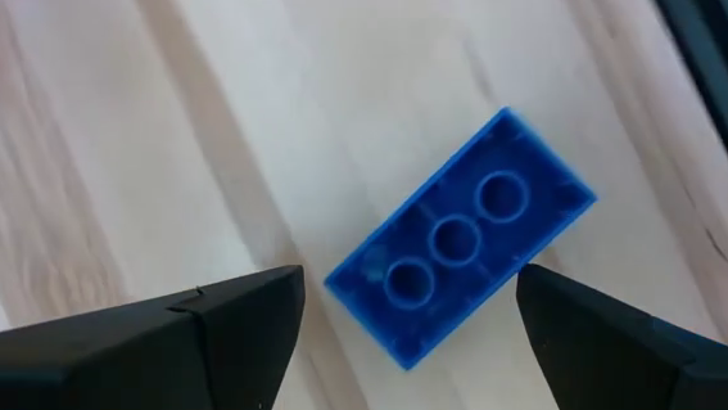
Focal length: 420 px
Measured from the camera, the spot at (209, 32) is 14 cm away.
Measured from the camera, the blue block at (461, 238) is 11 cm away.
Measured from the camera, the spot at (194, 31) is 14 cm away.
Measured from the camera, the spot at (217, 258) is 14 cm away.
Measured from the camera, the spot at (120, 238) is 14 cm away.
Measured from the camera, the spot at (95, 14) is 14 cm away.
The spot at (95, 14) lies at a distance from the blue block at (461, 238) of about 14 cm.
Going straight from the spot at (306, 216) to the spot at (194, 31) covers 7 cm.
